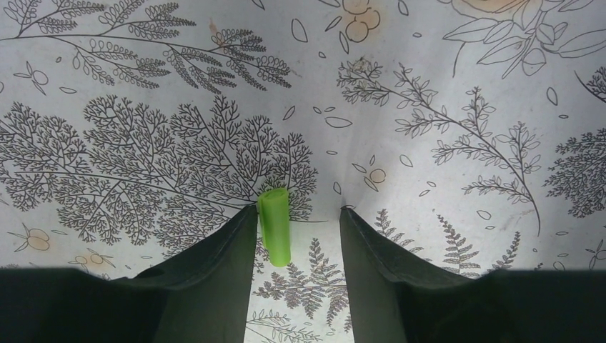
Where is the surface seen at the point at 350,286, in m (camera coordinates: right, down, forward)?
(0.018, 0.043, 0.118)

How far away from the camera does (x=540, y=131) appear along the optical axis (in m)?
0.130

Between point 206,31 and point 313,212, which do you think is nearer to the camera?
point 206,31

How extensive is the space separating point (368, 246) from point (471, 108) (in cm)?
7.6

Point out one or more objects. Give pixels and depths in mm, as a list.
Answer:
- small green cap [274,227]: 144 mm

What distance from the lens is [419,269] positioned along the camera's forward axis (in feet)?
0.251

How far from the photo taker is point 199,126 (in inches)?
5.18

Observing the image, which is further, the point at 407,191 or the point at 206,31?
the point at 407,191

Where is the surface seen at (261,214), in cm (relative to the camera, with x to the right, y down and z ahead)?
(-2.1, 1.9, 14.7)

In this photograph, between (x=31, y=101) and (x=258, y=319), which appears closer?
(x=31, y=101)

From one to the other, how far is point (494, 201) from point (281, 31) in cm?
12.4

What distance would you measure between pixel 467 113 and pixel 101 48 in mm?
148

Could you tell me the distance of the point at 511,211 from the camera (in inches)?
5.86

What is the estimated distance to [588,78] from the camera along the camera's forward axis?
12.0 centimetres

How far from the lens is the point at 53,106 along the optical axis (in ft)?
0.422

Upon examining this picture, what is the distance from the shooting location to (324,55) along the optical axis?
0.117 metres

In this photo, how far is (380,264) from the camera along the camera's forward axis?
3.19 inches

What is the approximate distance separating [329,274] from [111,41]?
147 millimetres
